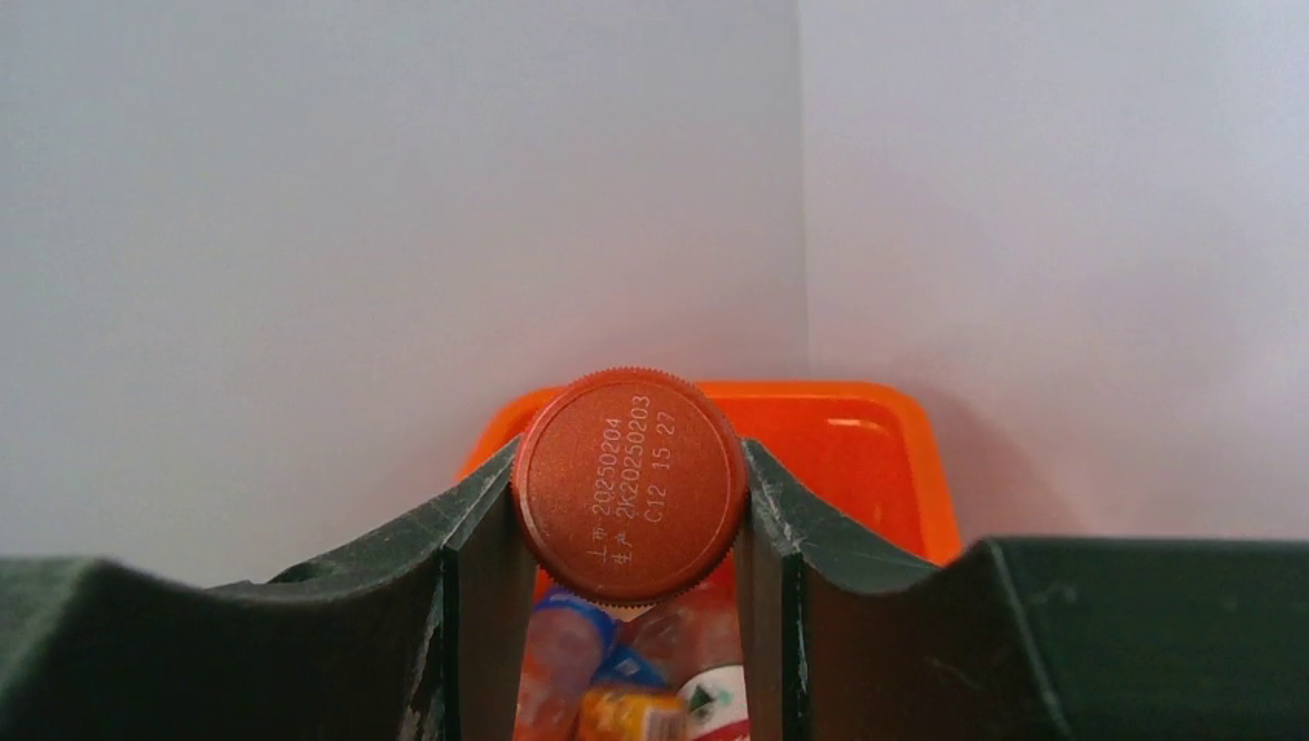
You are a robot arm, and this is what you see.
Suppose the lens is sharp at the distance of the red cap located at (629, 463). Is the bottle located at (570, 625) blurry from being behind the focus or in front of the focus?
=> behind the focus
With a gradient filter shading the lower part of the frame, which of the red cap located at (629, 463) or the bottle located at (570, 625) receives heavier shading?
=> the bottle
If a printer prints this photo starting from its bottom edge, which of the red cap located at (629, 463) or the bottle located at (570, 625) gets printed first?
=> the bottle
